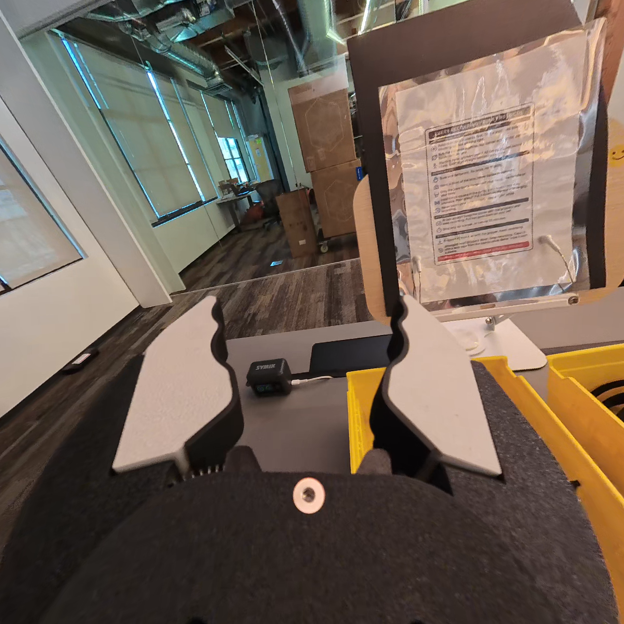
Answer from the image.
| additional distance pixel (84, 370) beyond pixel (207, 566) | 2.2 m |
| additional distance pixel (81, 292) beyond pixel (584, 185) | 2.2 m |
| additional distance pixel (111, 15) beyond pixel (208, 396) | 2.5 m |
